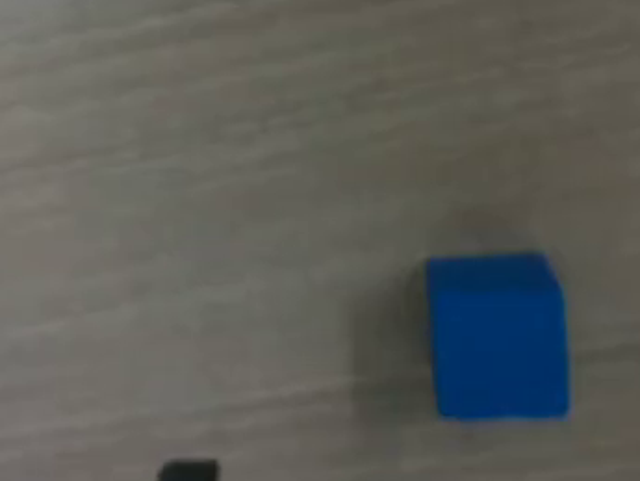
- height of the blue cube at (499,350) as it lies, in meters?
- Approx. 0.029 metres
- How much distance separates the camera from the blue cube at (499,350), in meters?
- Approx. 0.217 metres
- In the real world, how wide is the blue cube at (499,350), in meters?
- Approx. 0.025 metres
